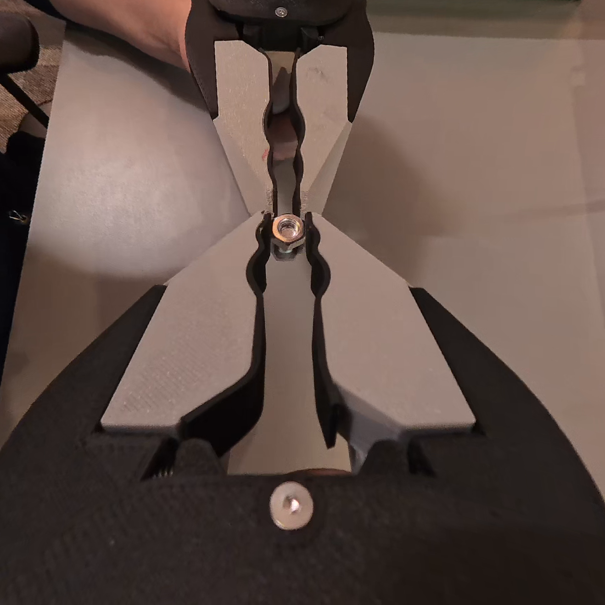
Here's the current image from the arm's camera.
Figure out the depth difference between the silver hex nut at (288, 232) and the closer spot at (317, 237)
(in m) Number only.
0.025

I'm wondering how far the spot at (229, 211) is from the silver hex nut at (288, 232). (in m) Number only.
0.159

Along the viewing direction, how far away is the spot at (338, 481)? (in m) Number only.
0.057

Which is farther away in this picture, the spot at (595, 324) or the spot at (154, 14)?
spot at (595, 324)

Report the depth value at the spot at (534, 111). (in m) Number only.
0.310

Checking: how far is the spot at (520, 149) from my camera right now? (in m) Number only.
0.305

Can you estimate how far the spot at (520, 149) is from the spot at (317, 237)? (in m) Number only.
0.282

